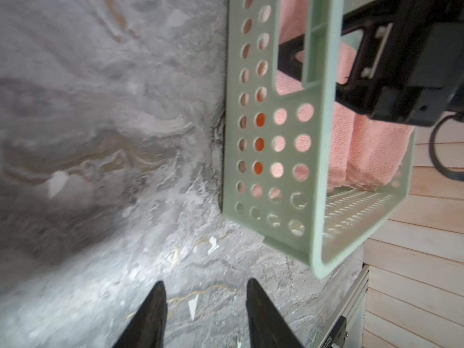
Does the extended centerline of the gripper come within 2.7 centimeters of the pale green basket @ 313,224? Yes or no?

no

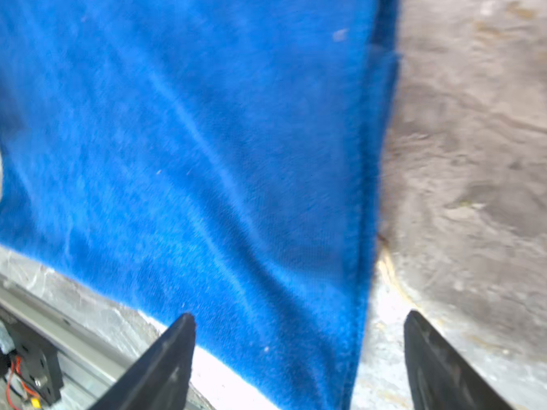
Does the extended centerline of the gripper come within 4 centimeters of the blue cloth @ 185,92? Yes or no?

no

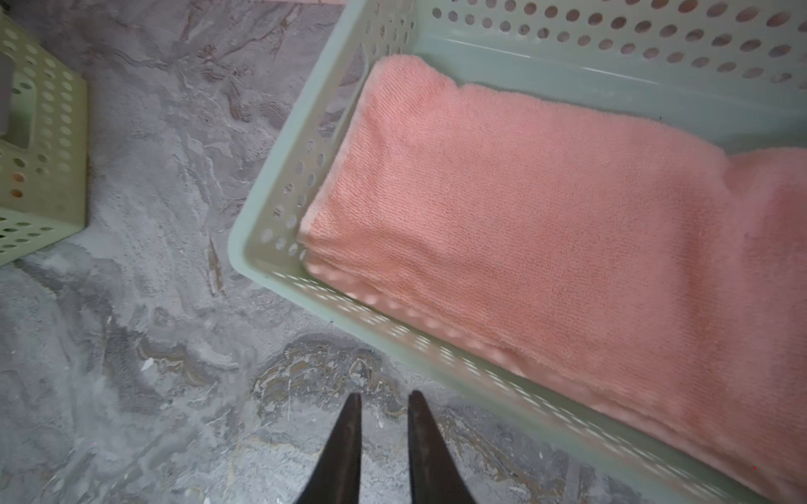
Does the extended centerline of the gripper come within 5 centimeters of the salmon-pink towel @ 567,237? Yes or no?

no

